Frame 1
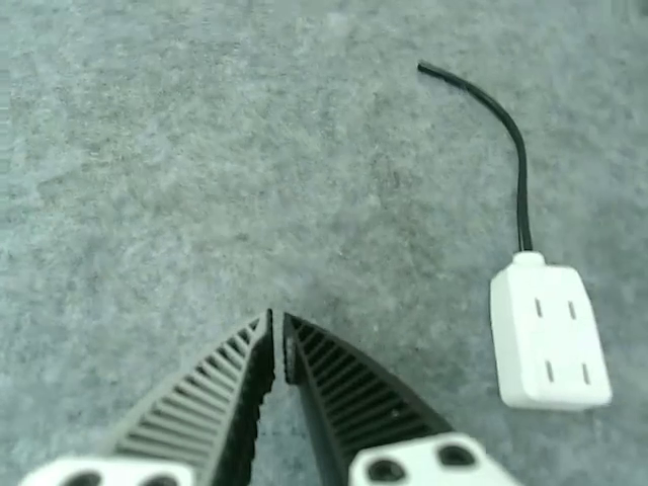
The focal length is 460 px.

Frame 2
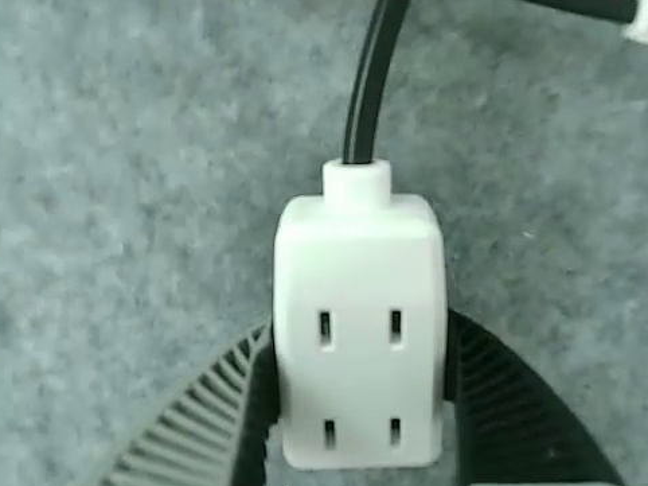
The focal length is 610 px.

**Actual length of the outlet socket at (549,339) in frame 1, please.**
Approx. 0.057 m

